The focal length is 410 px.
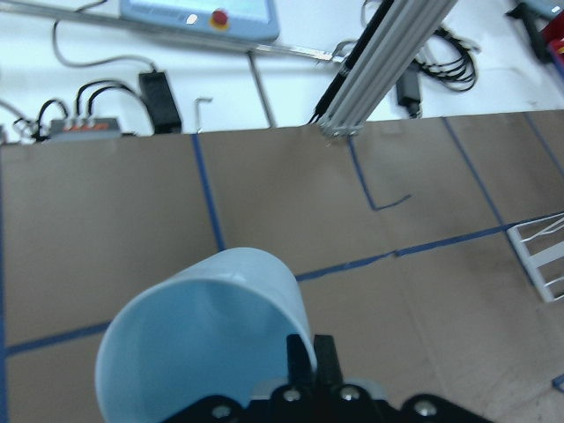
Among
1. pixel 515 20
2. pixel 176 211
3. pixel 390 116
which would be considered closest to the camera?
pixel 176 211

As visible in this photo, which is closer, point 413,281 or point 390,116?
point 413,281

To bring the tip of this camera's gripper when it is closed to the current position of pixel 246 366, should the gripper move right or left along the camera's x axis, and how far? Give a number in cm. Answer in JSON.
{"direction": "left", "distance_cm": 3.1}

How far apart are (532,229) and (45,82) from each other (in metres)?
0.848

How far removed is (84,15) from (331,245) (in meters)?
0.513

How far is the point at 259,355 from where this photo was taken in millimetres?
209

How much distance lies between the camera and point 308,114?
784 mm

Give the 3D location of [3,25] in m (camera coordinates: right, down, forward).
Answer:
(-0.450, -0.301, 0.651)

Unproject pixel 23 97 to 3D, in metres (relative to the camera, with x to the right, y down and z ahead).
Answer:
(-0.387, -0.172, 0.605)

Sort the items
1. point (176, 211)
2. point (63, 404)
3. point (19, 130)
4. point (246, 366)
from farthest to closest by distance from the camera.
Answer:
point (19, 130)
point (176, 211)
point (63, 404)
point (246, 366)

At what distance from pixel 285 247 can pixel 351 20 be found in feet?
2.171

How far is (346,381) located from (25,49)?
74.4cm

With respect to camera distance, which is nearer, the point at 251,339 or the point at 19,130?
the point at 251,339

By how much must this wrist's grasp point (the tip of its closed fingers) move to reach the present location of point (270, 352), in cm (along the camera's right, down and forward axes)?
(-1.9, 1.4, 4.9)

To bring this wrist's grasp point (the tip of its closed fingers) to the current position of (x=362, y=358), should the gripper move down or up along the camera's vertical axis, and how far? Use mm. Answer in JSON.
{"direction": "down", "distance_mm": 125}

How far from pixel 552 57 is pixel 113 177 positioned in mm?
1223

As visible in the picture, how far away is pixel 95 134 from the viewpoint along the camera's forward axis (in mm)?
575

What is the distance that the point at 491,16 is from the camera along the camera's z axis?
1181mm

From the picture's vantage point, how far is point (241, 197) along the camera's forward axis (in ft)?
1.846

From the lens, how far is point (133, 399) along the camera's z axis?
158mm

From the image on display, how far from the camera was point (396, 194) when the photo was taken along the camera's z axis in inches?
25.85

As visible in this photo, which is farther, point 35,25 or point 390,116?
point 390,116

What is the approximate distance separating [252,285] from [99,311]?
1.179 ft

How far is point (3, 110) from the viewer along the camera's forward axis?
57.5 centimetres

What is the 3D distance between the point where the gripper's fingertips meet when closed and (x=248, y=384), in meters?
0.048

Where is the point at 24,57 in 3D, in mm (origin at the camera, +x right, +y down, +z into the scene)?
(-408, -244, 638)

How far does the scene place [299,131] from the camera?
64.7cm
